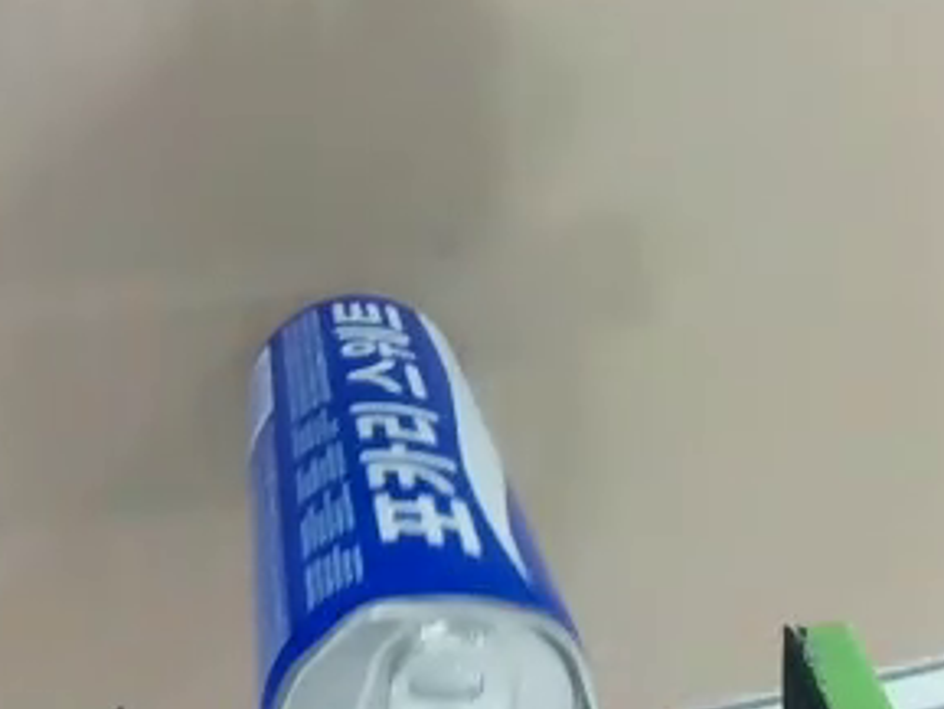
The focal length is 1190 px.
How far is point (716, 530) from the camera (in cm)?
32.1
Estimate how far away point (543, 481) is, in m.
0.307
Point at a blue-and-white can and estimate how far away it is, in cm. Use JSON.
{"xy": [426, 671], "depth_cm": 16.5}
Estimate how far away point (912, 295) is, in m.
0.306
